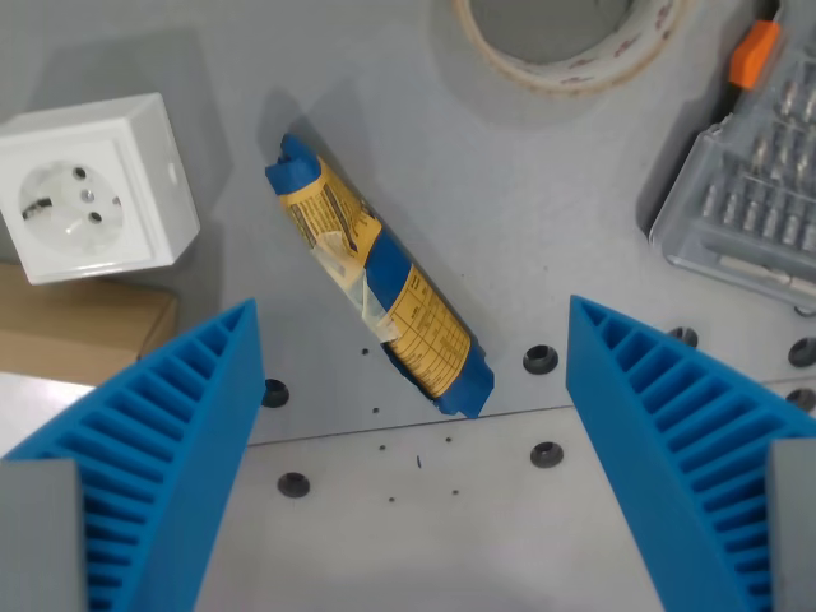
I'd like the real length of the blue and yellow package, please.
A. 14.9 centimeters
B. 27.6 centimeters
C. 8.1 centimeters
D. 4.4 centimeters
A
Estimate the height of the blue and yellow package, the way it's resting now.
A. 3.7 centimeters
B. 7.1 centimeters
A
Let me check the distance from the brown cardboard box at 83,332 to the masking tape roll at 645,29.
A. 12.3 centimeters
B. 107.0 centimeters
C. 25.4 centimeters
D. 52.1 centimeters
C
